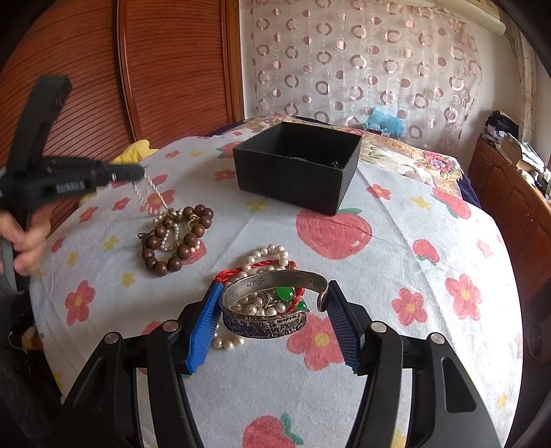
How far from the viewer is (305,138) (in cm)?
29.4

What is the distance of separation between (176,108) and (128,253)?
98.8 cm

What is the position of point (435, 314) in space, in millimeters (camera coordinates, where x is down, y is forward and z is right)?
(69, 131, 135)

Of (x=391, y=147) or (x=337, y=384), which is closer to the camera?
(x=337, y=384)

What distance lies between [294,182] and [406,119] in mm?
1979

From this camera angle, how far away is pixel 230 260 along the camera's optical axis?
7.25 inches

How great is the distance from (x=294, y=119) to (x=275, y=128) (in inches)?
47.34

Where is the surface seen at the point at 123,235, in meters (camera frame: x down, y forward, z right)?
(0.004, 0.212, -0.185)

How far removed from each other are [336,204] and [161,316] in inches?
7.54

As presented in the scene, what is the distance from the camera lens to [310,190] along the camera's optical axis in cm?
21.2

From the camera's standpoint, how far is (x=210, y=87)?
99.2cm

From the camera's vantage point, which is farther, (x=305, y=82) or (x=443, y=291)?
(x=305, y=82)

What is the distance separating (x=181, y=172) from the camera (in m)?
0.310

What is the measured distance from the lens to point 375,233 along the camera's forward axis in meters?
0.201

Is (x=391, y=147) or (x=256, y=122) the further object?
(x=256, y=122)

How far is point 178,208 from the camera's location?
0.794 feet

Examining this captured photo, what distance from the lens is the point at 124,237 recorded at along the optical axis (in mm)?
209

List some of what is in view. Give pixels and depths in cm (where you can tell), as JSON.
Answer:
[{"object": "engraved silver cuff bangle", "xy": [272, 310]}, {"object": "thin pearl strand", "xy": [152, 188]}, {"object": "white fruit-and-flower cover", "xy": [396, 241], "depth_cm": 19.2}, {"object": "wooden wardrobe", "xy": [138, 69]}, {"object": "black open box", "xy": [296, 165], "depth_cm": 20.0}]
